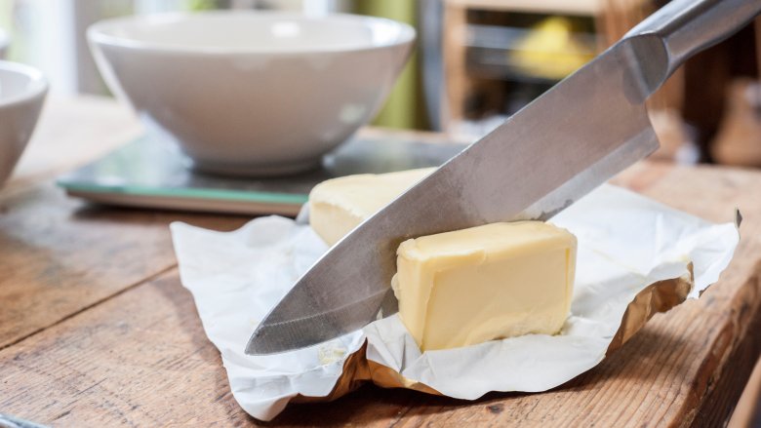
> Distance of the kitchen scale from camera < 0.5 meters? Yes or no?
no
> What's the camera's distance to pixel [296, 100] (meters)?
It's about 0.606 meters away.
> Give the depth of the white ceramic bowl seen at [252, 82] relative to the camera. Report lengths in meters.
It's 0.595 meters away.
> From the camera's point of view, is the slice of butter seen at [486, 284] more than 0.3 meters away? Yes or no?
yes
